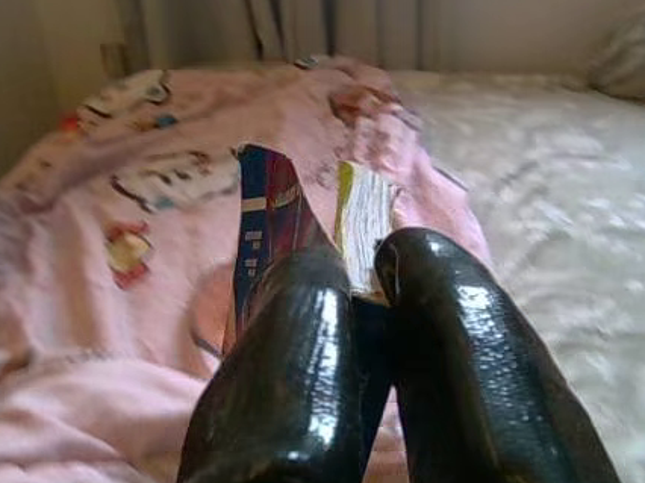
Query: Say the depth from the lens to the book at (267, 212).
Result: 15.6 cm
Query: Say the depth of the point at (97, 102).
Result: 111.0 cm
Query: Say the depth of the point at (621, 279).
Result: 72.3 cm
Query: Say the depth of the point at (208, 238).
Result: 76.6 cm
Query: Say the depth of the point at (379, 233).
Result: 11.2 cm
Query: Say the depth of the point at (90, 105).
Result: 110.8 cm
